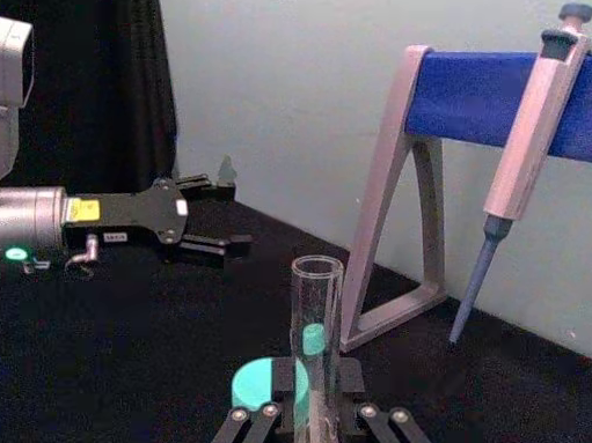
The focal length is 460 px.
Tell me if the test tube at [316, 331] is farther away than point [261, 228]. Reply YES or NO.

NO

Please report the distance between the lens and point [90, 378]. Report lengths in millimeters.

380 millimeters.

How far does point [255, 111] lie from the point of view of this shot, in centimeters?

It's roughly 75.9 centimeters from the lens.

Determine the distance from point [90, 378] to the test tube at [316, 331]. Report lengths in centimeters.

Around 31.7 centimeters, point to point.

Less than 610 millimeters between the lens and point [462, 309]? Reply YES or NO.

YES

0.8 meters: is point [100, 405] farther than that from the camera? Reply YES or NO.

NO

